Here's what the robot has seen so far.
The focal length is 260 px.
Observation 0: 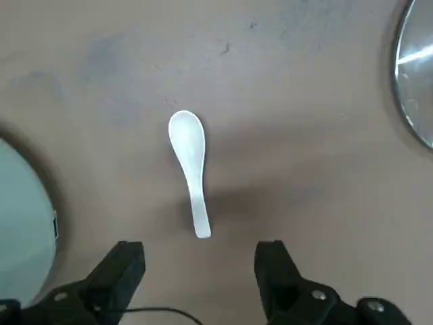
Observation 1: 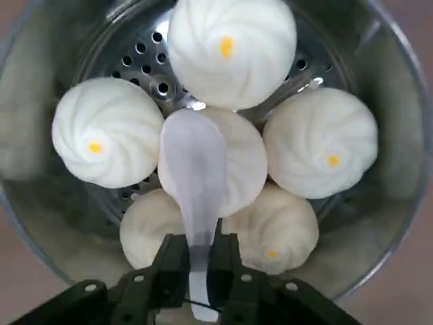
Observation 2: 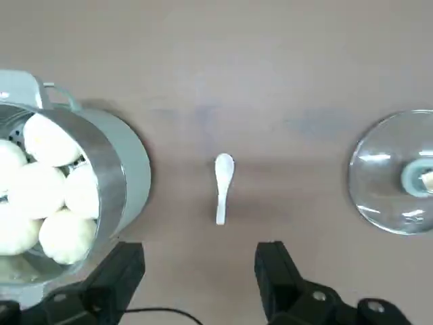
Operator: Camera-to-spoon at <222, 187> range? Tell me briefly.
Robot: It's 510 mm away.
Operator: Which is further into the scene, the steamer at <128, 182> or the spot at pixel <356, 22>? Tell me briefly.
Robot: the spot at pixel <356, 22>
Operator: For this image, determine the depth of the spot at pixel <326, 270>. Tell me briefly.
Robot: The spot at pixel <326, 270> sits about 538 mm away.
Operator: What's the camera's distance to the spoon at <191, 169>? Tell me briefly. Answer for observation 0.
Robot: Estimated at 283 mm.
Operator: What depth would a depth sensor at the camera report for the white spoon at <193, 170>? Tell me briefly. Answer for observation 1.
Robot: The white spoon at <193, 170> sits about 144 mm away.
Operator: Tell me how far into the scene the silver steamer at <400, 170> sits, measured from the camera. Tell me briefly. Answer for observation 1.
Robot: Roughly 156 mm from the viewpoint.
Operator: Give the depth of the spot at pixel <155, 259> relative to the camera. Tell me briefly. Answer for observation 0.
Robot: About 313 mm from the camera.
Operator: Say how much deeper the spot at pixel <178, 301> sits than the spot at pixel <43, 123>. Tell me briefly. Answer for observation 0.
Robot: Depth difference is 46 mm.
